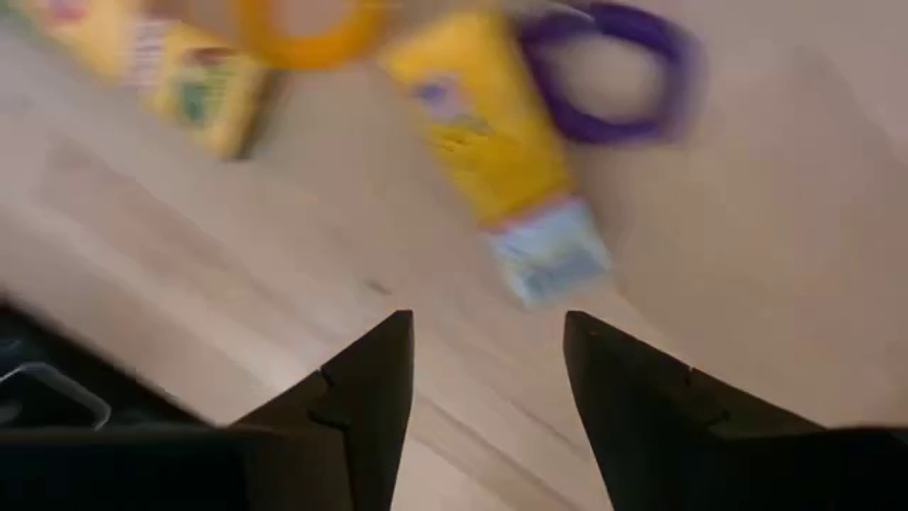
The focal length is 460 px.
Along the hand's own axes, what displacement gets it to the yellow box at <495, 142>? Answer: right: 0.3 centimetres, up: 3.8 centimetres, forward: 5.0 centimetres
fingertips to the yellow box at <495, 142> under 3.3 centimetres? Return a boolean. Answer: false
